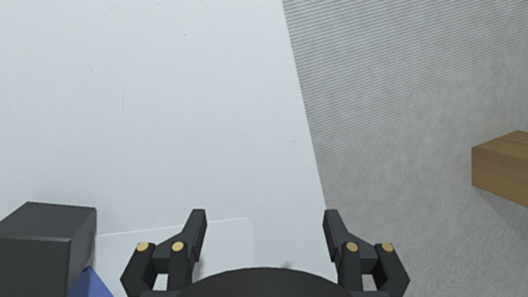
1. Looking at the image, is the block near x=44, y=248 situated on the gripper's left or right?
left
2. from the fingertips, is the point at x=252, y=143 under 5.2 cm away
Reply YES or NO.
NO
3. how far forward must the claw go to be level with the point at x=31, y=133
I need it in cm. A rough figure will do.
4
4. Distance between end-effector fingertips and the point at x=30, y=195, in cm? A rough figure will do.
15
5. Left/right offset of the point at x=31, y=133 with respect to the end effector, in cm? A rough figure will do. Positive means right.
-14
